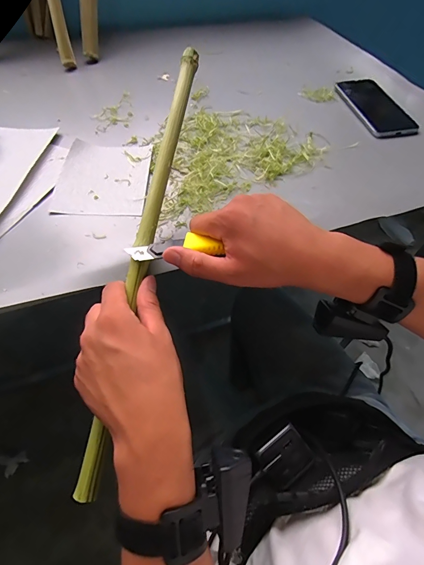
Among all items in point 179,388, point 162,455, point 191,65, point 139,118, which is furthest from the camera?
point 139,118

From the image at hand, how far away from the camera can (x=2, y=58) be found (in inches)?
23.41

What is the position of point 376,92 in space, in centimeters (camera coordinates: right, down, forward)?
(28.5, -32.8, 57.5)

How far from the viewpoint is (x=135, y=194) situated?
15.86 inches

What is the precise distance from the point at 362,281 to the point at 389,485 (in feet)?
0.603

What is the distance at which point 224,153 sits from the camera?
18.05 inches

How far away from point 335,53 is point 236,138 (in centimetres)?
35.2

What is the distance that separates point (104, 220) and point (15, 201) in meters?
0.111

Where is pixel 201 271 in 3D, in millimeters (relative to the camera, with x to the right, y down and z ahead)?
(-10, -10, 298)

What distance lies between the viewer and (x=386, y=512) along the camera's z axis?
10.66 inches

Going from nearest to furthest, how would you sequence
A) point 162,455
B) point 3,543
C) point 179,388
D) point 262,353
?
1. point 162,455
2. point 179,388
3. point 262,353
4. point 3,543

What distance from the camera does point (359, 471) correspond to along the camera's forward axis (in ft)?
0.996

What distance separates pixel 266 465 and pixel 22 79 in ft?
2.366

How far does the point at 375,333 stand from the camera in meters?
0.329

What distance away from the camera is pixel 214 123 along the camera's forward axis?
19.42 inches

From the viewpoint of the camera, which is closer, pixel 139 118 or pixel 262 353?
pixel 139 118

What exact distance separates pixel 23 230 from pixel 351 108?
1.697 ft

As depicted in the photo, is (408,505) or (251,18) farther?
(251,18)

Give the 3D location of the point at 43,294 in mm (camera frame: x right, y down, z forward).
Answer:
(-156, 11, 308)

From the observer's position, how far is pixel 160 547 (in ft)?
0.721

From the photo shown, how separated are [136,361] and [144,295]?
0.076 meters

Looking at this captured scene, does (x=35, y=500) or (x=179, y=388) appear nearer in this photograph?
(x=179, y=388)

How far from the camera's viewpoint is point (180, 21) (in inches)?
29.17
